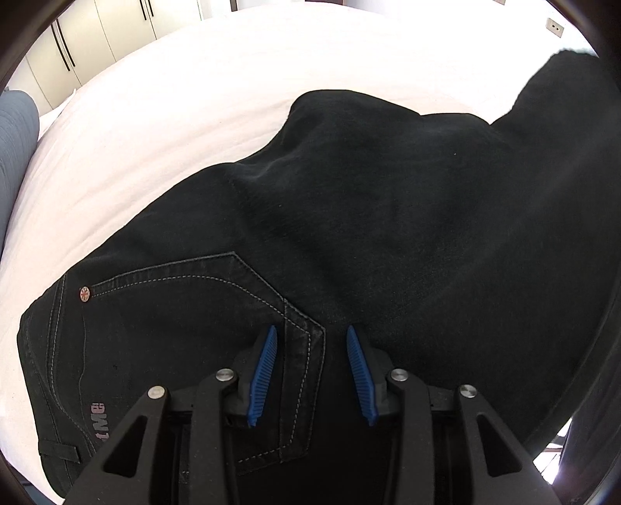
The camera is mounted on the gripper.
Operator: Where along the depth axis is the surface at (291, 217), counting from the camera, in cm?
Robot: 13.0cm
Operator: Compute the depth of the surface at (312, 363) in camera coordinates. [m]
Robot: 0.107m
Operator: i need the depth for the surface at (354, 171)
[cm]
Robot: 14.3cm
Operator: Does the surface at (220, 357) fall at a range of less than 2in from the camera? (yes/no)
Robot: No
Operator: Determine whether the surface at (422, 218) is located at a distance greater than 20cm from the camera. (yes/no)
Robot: No
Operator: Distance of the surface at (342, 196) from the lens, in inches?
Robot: 5.3in
